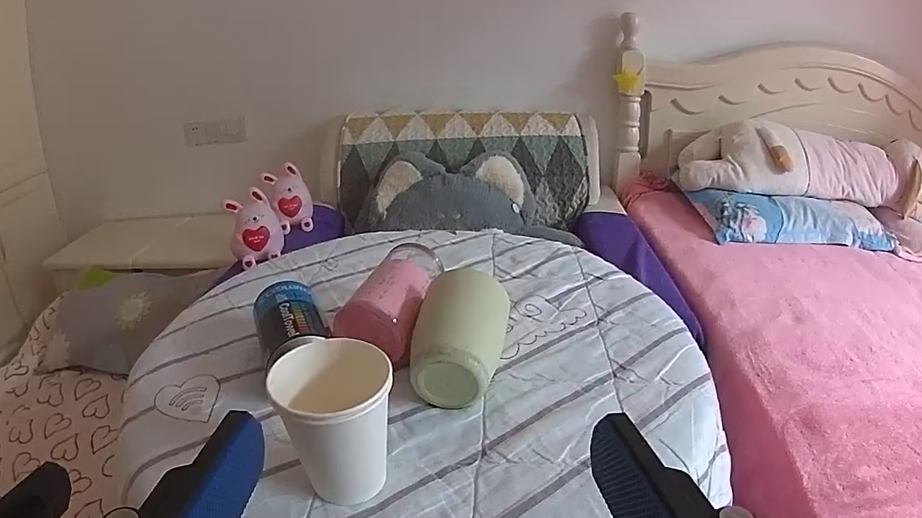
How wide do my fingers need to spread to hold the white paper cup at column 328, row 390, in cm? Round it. My estimate is 6 cm.
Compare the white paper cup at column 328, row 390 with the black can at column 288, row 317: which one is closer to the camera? It looks like the white paper cup is nearer.
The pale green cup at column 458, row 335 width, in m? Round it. Just about 0.07 m.
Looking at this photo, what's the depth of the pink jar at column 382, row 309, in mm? The camera is 411 mm from the pink jar at column 382, row 309.
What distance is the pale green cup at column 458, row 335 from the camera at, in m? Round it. Approximately 0.37 m.
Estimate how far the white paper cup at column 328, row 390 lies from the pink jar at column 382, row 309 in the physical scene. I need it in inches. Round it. approx 5 in
